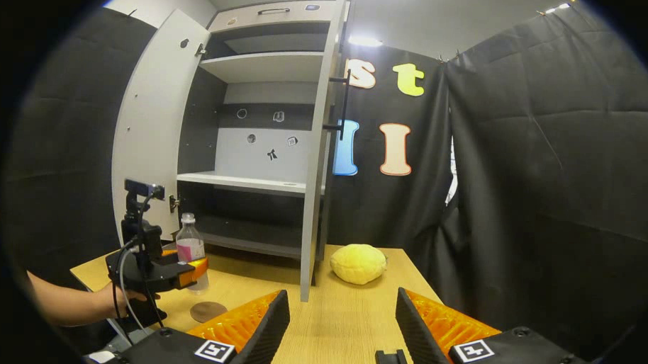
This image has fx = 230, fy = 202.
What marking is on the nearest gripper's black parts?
They have square black-and-white markers on them.
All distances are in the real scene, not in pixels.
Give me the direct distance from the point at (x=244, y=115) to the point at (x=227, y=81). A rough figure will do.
roughly 19cm
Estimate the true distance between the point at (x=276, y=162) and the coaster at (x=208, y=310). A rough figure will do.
roughly 61cm
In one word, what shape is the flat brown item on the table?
Round
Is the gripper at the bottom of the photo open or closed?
It is open
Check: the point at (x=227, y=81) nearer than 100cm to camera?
yep
